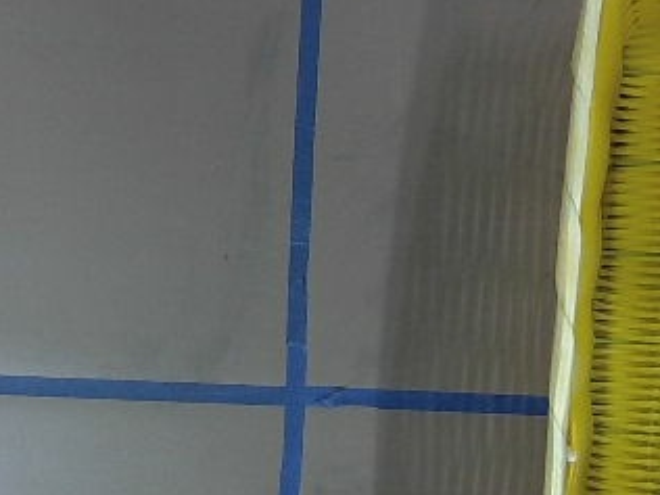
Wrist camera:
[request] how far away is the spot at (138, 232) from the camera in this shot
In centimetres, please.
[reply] Roughly 47.5 centimeters
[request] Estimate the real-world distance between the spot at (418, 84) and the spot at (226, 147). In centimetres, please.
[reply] Roughly 9.8 centimeters
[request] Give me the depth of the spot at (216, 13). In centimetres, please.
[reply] Roughly 48.1 centimeters
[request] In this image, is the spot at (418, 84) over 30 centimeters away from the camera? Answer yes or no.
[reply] Yes
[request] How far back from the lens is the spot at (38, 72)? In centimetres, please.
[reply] Roughly 47.4 centimeters
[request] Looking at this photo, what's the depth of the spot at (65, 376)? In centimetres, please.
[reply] Roughly 47.0 centimeters
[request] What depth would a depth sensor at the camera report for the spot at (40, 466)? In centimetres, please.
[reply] Roughly 46.7 centimeters
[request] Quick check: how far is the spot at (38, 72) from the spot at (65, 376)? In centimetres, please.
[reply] Roughly 14.9 centimeters
